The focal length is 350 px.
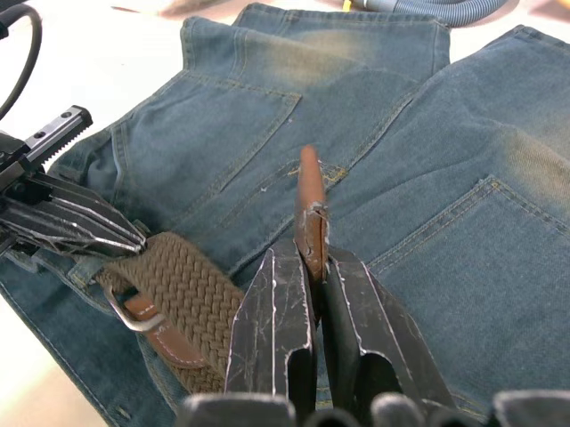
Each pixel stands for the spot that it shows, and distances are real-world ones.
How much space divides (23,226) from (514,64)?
38.9 cm

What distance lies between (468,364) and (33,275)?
261 millimetres

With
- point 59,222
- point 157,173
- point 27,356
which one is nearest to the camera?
point 59,222

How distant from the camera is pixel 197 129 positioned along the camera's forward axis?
0.311 m

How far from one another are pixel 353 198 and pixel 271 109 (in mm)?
125

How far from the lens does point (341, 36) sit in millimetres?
369

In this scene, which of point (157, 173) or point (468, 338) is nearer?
point (468, 338)

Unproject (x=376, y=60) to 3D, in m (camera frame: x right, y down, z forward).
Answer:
(0.087, -0.146, 0.334)

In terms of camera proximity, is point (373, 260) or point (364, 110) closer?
point (373, 260)

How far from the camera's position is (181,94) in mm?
348

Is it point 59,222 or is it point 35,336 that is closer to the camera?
point 59,222

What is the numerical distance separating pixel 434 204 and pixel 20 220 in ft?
0.771

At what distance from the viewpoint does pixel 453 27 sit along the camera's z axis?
0.383 metres

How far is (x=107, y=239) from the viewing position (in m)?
0.162

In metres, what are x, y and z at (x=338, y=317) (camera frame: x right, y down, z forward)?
(0.010, 0.021, 0.069)

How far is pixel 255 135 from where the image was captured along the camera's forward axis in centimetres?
29.5

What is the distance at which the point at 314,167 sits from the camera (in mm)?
105

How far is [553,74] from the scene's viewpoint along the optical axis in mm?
299

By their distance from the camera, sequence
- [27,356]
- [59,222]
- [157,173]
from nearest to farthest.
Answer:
[59,222]
[27,356]
[157,173]

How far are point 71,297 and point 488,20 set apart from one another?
48.0cm

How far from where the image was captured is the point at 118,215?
0.174 metres

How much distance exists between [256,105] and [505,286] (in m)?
0.239

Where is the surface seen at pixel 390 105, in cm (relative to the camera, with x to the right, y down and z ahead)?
(8.6, -8.7, 28.7)
